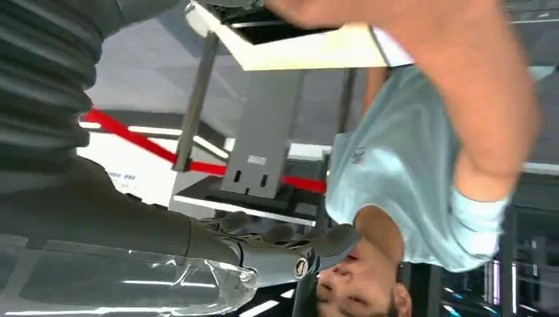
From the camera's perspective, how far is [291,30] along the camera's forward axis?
1.496ft

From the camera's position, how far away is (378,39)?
46.3cm

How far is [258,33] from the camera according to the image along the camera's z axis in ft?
1.554

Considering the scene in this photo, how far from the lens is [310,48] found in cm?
52.7
